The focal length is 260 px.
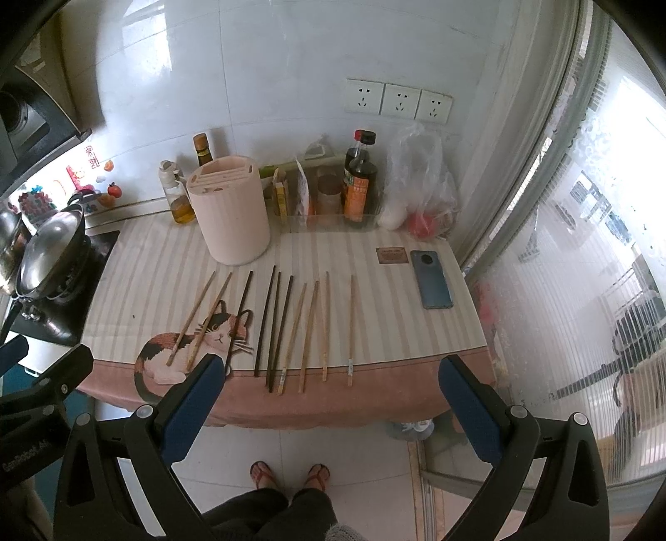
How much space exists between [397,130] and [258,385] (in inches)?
27.09

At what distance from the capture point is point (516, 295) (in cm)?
60.3

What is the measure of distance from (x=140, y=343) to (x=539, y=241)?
1001mm

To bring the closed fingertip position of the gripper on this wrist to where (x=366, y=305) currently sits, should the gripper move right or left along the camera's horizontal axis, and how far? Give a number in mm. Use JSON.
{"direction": "right", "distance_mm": 68}

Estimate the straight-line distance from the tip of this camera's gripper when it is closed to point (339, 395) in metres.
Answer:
0.352

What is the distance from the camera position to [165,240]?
1.964ft

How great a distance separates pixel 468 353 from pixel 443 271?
0.720 feet

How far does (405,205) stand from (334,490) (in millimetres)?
1228

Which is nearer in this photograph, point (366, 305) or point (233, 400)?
point (233, 400)

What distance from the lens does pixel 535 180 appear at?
1.606 ft

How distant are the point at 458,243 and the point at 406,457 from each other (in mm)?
1028

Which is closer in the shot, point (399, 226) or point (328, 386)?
point (328, 386)

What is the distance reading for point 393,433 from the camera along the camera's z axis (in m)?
1.076

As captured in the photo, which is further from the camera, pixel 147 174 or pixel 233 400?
pixel 147 174

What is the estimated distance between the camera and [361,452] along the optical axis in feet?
3.404

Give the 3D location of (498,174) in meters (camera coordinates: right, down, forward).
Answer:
(0.469, -0.311, 0.578)

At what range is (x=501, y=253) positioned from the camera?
67.2cm

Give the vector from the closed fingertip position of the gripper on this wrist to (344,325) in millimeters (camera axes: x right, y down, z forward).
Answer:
(19, 49, 391)

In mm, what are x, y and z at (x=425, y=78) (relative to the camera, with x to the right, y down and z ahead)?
(227, -509, 455)

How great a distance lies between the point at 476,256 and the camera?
2.414 ft

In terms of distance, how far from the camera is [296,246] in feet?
2.053

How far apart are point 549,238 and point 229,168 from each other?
795mm

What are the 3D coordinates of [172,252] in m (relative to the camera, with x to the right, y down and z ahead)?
(-0.423, -0.080, 0.576)

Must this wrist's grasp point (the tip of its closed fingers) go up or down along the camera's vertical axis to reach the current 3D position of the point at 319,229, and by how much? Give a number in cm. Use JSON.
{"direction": "up", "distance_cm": 17.5}

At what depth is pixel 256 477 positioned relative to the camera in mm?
878
